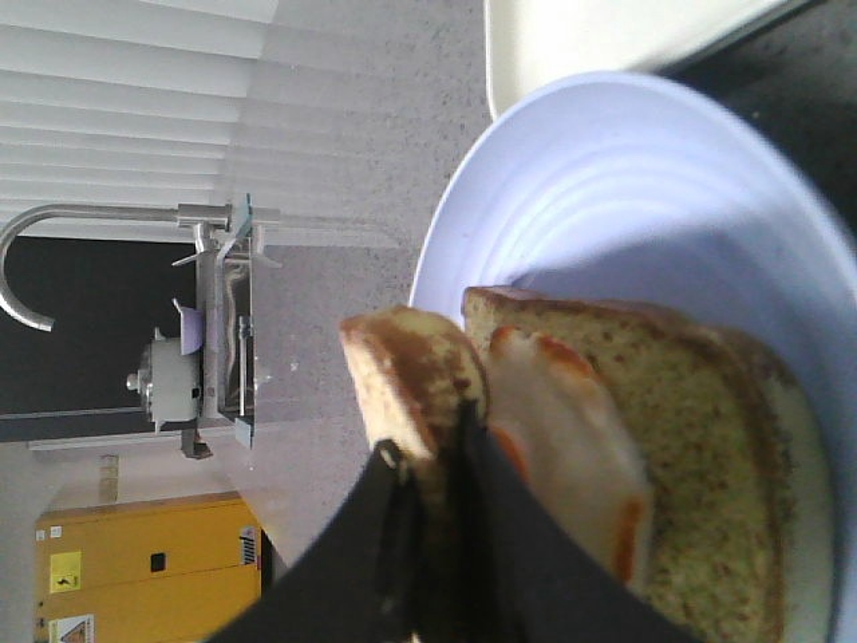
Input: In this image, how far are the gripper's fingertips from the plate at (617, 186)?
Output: Around 11.3 cm.
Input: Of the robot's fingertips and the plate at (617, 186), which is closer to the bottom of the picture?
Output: The robot's fingertips.
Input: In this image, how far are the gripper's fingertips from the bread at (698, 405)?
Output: Around 6.2 cm.
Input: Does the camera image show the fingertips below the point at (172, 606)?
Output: No.
